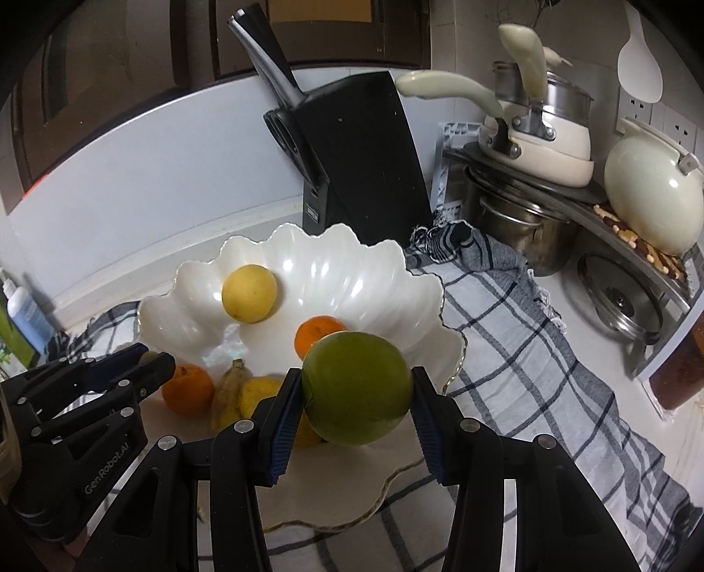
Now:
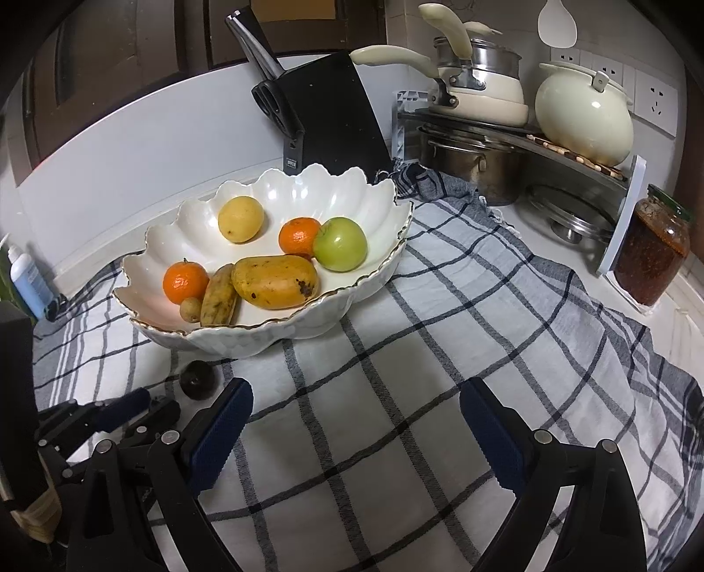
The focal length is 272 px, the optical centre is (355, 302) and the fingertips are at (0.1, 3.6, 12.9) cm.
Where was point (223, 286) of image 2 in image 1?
[229, 412]
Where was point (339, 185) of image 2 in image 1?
[369, 261]
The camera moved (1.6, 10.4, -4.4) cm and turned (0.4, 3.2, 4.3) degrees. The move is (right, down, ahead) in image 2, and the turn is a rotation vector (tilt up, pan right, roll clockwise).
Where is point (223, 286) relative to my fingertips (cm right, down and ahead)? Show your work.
Match in image 1: (229, 412)
Lens distortion: too large to triangulate
Depth by eye ~ 21.2 cm
Right of the camera ~ -11.3 cm
Down from the camera ~ -1.4 cm
From the fingertips = (right, down, depth) - fingertips = (-11.3, -1.4, 21.2) - (0.1, 3.6, 12.9) = (-11.4, -5.0, 8.3) cm
Between the fingers? no
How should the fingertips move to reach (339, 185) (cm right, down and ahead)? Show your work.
Match in image 1: (369, 261)
Lens distortion: too large to triangulate
Depth by eye ~ 30.9 cm
Right of the camera ~ -2.0 cm
Down from the camera ~ -14.3 cm
From the fingertips = (right, down, depth) - fingertips = (-2.0, -14.3, 30.9) - (0.1, 3.6, 12.9) = (-2.1, -17.9, 18.0) cm
Between the fingers? no
